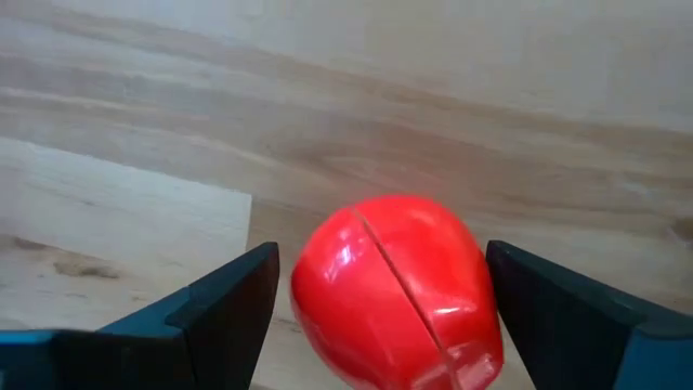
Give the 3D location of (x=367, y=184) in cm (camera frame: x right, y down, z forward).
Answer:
(0.5, -0.4, 13.0)

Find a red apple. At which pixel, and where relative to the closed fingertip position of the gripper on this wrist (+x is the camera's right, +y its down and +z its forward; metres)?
[395, 287], offset (-0.001, 0.004, -0.024)

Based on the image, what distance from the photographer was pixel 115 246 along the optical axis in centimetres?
15.1

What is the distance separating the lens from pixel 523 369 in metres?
0.144

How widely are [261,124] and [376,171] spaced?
0.150ft

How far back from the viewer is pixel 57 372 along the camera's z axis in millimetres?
36

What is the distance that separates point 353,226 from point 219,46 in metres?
0.083

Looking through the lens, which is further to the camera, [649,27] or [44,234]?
[44,234]

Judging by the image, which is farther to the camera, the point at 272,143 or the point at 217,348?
the point at 272,143

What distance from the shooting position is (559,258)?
0.423 feet

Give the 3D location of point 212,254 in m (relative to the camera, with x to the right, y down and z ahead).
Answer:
(-0.059, 0.024, 0.146)

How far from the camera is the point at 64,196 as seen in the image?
0.482ft

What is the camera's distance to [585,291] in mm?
71

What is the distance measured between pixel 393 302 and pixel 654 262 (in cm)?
10.7

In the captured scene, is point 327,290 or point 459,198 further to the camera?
point 459,198

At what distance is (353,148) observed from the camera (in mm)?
127

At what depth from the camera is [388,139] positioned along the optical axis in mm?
125

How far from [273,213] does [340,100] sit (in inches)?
2.01
